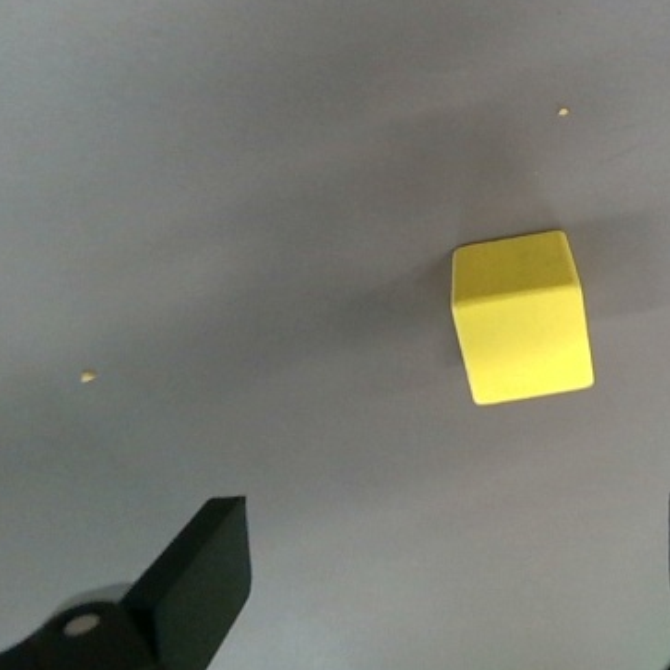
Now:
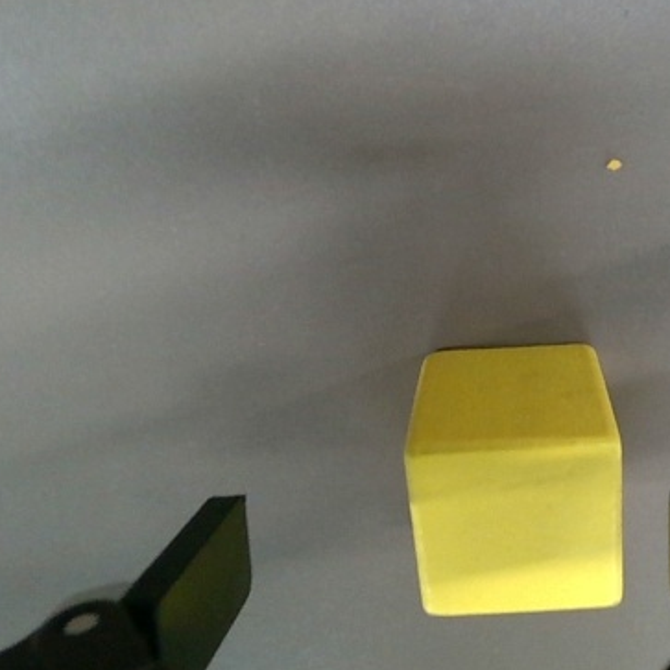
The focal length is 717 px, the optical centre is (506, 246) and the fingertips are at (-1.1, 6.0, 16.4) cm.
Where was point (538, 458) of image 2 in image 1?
[532, 302]
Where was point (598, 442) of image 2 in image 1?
[568, 288]
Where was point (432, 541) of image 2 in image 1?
[475, 360]
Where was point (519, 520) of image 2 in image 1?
[526, 341]
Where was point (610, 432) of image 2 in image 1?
[575, 282]
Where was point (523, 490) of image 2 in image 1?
[526, 322]
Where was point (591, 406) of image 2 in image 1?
[562, 268]
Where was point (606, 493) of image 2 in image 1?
[577, 318]
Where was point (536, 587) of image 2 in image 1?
[541, 380]
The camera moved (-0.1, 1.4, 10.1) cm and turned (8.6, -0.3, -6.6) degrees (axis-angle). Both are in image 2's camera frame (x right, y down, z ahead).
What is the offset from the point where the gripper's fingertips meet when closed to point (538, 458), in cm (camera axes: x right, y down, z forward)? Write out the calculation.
Same point in image 1: (532, 302)
Lens distortion: small
Corrected for the turn = (532, 302) rotated by (-8.6, 0.3, 6.6) degrees = (523, 415)
Shift in y = 415 − 458 = -43 px
Pixels from centre = 415 − 246 = 169 px
Depth = (focal length × move down − pixels from centre × move ahead) / shift = (717 × 1.4 − 169 × 10.1) / (-43) = (1003.8 − 1706.9) / (-43) = -703.1 / (-43) = 16.4 cm
Right of the camera = (x − centre x) × depth / focal length = (538 − 506) × 16.4 / 717 = 0.7 cm
Down from the camera = (y − centre y) × depth / focal length = (458 − 246) × 16.4 / 717 = 4.8 cm
From the fingertips = (right, down, depth) − fingertips = (0.7, 4.8, 16.4) − (-1.1, 6.0, 16.4) = (1.8, -1.2, 0.0) cm
Would closing now pinch that exact spot? maybe
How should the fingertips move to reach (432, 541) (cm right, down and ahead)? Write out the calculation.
Same point in image 1: (475, 360)
Lens distortion: small
Corrected for the turn = (475, 360) rotated by (-8.6, 0.3, 6.6) degrees = (458, 469)
Shift in y = 469 − 541 = -72 px
Pixels from centre = 469 − 246 = 223 px
Depth = (focal length × move down − pixels from centre × move ahead) / shift = (717 × 1.4 − 223 × 10.1) / (-72) = (1003.8 − 2252.3) / (-72) = -1248.5 / (-72) = 17.3 cm
Right of the camera = (x − centre x) × depth / focal length = (432 − 506) × 17.3 / 717 = -1.8 cm
Down from the camera = (y − centre y) × depth / focal length = (541 − 246) × 17.3 / 717 = 7.1 cm
From the fingertips = (right, down, depth) − fingertips = (-1.8, 7.1, 17.3) − (-1.1, 6.0, 16.4) = (-0.7, 1.1, 0.9) cm
Would closing now pinch that exact spot? maybe
